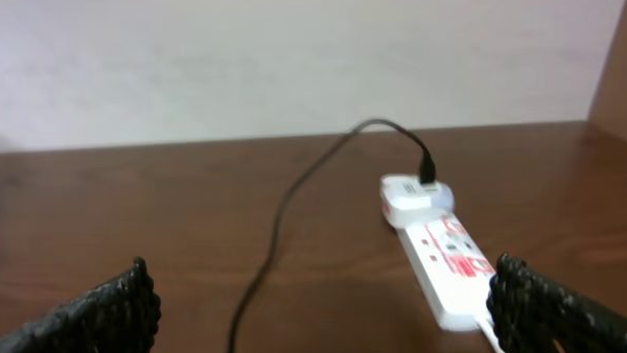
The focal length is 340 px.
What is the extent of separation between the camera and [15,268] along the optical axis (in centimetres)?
35.6

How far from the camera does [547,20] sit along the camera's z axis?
21.69 inches

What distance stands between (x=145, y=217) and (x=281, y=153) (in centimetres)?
22.7

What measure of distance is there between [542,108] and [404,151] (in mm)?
310

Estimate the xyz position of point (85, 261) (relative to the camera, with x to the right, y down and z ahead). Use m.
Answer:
(-0.242, 0.090, 0.360)

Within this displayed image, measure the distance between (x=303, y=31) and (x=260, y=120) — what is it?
168 millimetres

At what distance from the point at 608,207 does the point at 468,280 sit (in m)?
0.26

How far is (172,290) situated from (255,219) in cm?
12.2

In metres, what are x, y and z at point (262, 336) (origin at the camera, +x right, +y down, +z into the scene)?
(-0.041, 0.130, 0.274)

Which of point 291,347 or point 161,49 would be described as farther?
point 161,49

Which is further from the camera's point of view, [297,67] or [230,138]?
[230,138]

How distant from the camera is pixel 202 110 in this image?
23.29 inches

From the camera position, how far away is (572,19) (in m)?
0.55

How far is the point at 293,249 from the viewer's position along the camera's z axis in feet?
1.19

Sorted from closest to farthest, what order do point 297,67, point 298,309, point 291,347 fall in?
point 291,347, point 298,309, point 297,67

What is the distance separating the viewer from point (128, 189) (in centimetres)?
48.4

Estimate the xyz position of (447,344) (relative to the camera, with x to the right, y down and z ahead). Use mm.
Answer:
(104, 130, 260)

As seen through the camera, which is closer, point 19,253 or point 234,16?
point 19,253

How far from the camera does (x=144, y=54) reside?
541 millimetres

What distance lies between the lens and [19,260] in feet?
1.20

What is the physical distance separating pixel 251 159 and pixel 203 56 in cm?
18.4

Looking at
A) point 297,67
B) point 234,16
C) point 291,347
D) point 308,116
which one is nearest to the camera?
point 291,347

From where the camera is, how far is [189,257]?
14.10 inches
